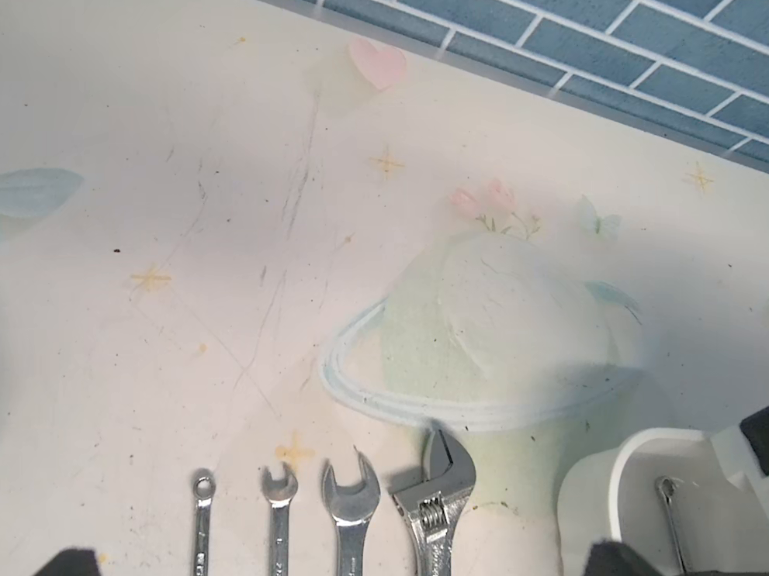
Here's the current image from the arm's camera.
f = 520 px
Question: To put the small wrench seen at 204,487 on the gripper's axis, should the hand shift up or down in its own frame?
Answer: Down

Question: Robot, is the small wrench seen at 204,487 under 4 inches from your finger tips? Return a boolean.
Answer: False

